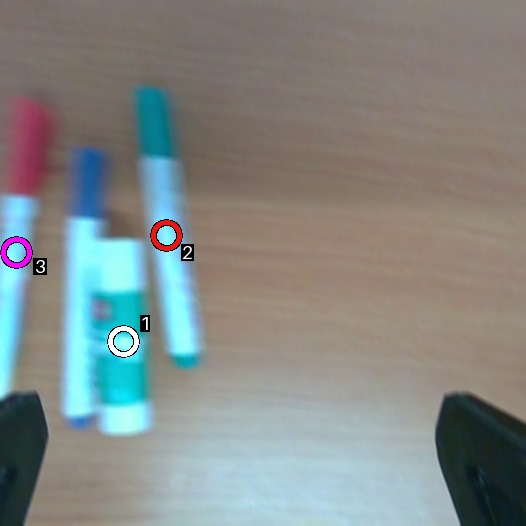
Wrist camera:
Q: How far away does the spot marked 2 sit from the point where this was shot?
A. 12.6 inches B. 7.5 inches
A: B.
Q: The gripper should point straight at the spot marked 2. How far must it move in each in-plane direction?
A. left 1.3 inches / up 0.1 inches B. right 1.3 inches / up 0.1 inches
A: A.
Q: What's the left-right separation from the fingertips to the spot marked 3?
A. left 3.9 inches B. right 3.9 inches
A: A.
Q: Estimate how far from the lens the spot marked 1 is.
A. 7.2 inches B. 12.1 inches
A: A.
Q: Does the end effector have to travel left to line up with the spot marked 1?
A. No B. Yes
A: B.
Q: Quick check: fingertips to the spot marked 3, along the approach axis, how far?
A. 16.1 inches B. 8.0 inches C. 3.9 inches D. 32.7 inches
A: C.
